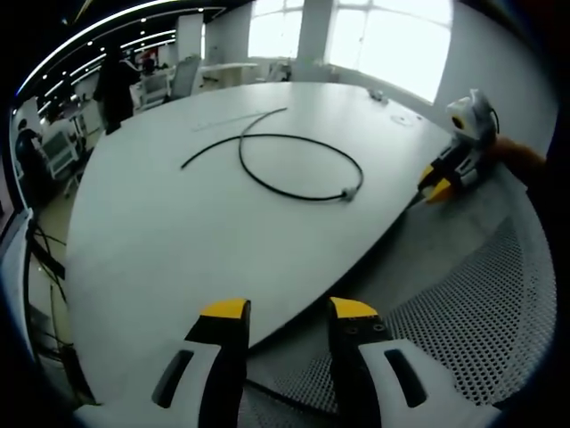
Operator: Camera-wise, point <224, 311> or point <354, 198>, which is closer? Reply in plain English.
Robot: Should be point <224, 311>.
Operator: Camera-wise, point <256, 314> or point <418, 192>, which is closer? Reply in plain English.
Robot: Should be point <256, 314>.
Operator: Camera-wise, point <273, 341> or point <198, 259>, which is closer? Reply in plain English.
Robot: Should be point <273, 341>.
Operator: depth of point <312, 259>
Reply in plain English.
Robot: It's roughly 10.2 inches from the lens.
